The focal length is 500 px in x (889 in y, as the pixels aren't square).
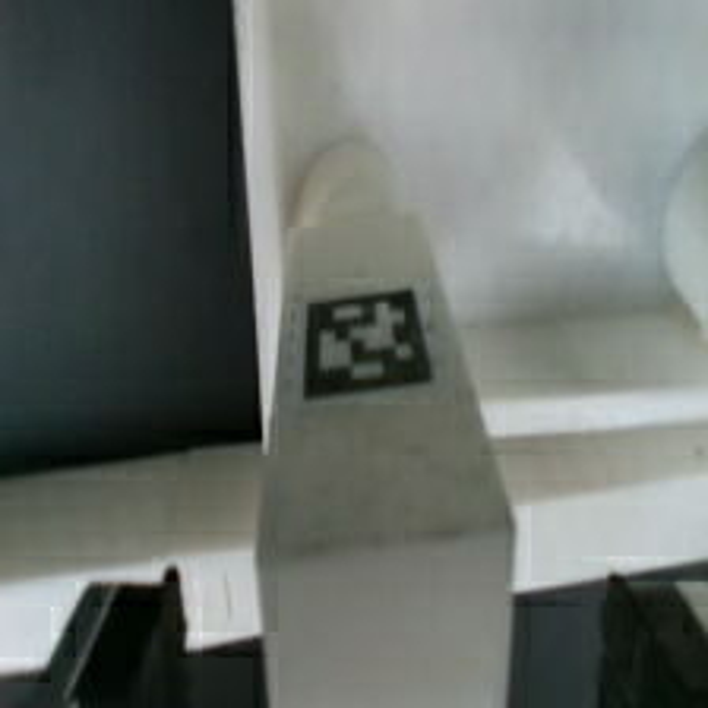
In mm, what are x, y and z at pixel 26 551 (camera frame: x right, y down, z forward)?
(-96, 33, 145)

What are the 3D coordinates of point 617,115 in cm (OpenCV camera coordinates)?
(7.5, -3.8, 14.6)

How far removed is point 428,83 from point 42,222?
110 millimetres

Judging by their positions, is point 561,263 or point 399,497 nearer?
point 399,497

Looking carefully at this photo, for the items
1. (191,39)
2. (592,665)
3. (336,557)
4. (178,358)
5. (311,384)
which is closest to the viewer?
(336,557)

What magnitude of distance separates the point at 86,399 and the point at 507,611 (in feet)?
0.456

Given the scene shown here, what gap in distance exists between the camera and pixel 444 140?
143 mm

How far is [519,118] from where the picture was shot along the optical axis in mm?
143

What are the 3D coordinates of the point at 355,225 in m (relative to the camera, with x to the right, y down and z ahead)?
(-0.001, -0.016, 0.119)

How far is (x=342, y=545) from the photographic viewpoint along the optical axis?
62mm

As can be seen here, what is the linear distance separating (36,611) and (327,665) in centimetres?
11.7

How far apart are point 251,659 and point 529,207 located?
5.44 inches

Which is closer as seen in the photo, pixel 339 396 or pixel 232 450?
pixel 339 396

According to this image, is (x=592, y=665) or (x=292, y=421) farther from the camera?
(x=592, y=665)

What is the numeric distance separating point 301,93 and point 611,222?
0.097 metres

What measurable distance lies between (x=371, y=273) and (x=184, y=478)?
0.085 m

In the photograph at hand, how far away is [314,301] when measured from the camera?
0.098m

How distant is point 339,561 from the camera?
0.203 ft

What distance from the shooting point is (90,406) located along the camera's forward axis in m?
0.158

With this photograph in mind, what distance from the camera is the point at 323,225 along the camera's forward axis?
121 mm

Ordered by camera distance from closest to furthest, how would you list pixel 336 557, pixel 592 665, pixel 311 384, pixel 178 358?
pixel 336 557
pixel 311 384
pixel 178 358
pixel 592 665

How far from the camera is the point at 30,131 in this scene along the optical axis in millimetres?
133

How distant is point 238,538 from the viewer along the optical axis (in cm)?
14.3
